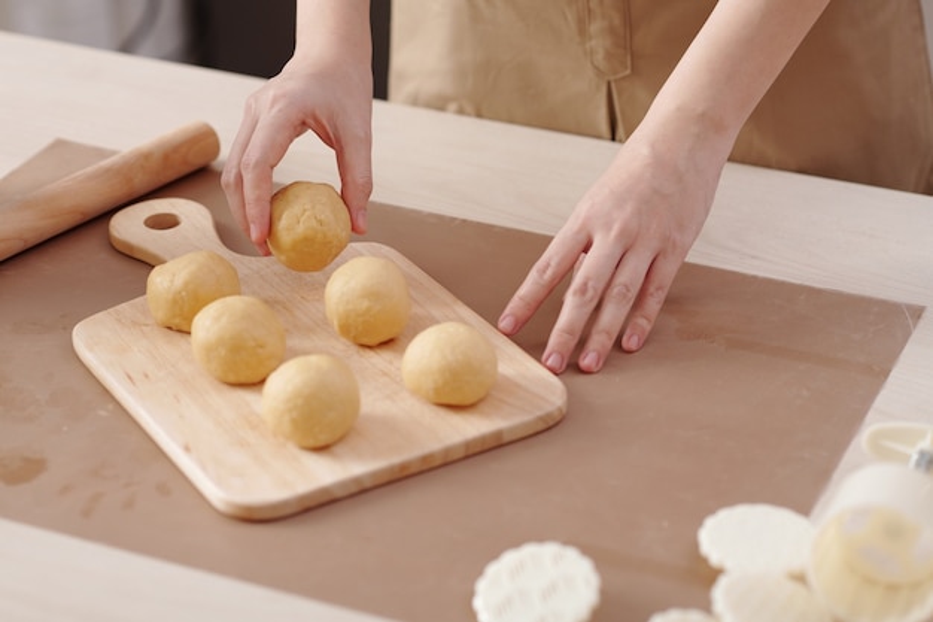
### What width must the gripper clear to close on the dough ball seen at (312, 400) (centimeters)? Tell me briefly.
Close to 4.8 cm.

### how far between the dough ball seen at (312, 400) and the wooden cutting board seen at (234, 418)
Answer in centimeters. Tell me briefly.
Approximately 5.8 cm.

